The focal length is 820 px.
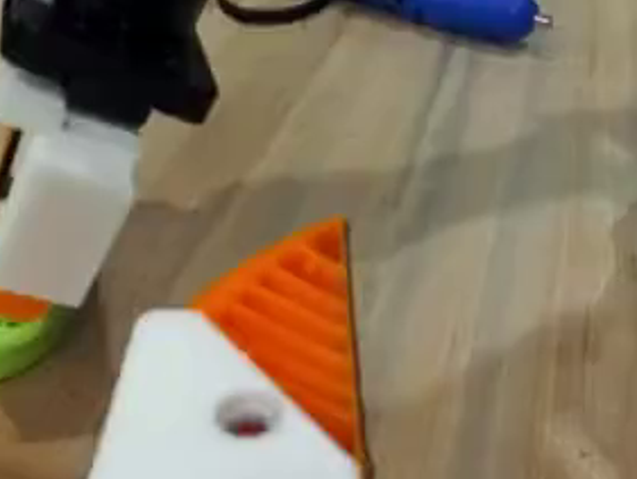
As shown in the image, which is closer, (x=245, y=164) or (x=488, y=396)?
(x=488, y=396)

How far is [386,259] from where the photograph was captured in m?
0.431

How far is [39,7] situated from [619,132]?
415 mm

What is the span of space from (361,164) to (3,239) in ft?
0.866

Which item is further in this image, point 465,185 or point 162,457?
point 465,185

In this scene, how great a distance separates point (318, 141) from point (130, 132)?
25.0 centimetres

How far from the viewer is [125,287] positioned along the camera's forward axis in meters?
0.402

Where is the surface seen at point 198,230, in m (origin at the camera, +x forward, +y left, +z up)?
(0.440, 0.063, 0.005)

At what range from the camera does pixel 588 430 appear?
353 mm

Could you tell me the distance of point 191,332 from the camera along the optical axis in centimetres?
15.2

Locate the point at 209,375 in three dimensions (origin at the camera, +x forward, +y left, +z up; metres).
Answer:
(0.142, 0.018, -0.023)

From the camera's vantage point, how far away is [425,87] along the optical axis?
1.900 feet

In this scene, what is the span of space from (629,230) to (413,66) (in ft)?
0.695

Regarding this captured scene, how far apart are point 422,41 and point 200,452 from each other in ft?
1.814

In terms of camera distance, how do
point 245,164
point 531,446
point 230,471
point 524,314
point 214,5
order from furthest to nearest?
point 214,5
point 245,164
point 524,314
point 531,446
point 230,471

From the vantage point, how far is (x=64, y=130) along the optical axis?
266mm

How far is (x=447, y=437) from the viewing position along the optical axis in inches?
13.64

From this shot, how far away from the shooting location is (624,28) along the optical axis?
0.688m

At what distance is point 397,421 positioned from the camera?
1.151 feet

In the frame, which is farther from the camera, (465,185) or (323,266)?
(465,185)

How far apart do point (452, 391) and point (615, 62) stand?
383 millimetres

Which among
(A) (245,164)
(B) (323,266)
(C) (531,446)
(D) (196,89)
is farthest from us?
(A) (245,164)

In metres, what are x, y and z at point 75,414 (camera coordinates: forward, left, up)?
(0.342, 0.098, -0.071)
